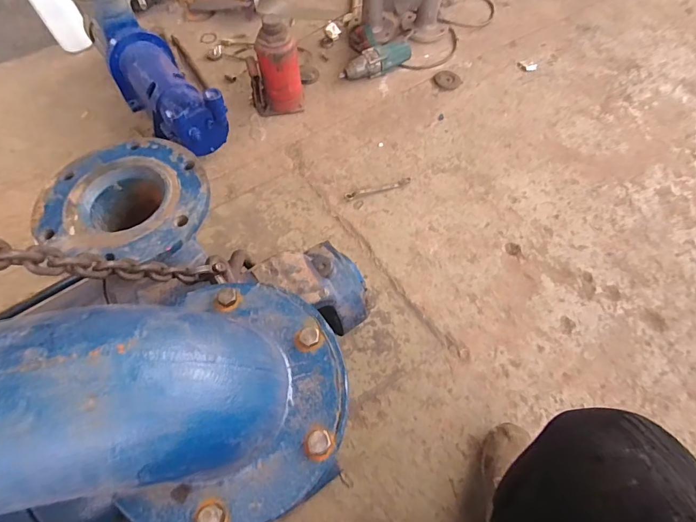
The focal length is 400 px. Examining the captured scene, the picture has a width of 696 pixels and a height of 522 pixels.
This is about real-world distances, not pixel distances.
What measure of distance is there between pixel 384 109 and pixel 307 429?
3.806ft

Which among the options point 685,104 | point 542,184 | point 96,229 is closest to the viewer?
point 96,229

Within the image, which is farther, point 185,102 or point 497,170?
point 497,170

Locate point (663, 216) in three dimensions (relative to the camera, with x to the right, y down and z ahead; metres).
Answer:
(0.836, -0.118, 1.086)

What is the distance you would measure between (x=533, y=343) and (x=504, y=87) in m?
0.82

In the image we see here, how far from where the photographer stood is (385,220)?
1069 millimetres

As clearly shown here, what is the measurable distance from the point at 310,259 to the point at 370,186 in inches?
22.20

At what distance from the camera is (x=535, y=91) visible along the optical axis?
4.272 ft

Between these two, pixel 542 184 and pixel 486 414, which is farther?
pixel 542 184

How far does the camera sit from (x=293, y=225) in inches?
41.62

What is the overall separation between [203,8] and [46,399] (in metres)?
1.71

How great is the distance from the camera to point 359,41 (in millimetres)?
1390

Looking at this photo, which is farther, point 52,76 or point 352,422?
point 52,76

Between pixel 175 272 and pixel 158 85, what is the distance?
98.2 centimetres

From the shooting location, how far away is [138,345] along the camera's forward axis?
0.25m

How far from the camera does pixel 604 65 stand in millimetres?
1352

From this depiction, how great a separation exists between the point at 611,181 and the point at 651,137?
217mm

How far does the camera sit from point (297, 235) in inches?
41.31

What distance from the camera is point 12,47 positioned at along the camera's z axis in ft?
4.59

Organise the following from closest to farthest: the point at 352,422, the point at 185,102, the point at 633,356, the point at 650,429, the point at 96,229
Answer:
the point at 650,429 < the point at 96,229 < the point at 352,422 < the point at 633,356 < the point at 185,102

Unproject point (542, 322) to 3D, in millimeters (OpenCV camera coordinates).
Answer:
(445, 141, 935)

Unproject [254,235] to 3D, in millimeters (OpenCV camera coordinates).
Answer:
(-244, -66, 1043)

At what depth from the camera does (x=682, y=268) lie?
100.1cm
